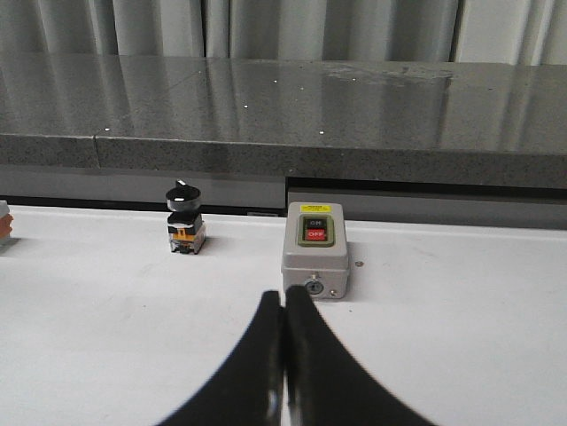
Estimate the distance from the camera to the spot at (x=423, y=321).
around 37.3cm
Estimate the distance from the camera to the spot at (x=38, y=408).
around 29.4cm
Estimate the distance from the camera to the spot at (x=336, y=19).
around 108.7cm
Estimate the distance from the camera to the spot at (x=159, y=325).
around 36.8cm
